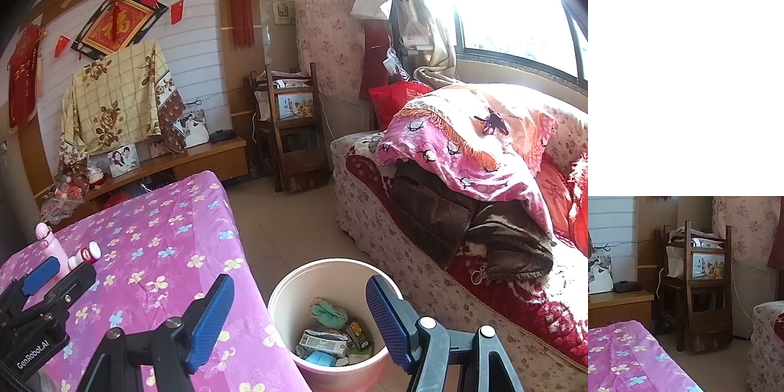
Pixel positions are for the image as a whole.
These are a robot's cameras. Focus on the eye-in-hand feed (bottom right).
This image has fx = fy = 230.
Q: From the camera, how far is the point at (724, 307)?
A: around 1.71 m
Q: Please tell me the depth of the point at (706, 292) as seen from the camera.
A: around 1.67 m
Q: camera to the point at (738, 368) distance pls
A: around 1.39 m
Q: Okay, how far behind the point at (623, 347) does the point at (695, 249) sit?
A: around 0.91 m
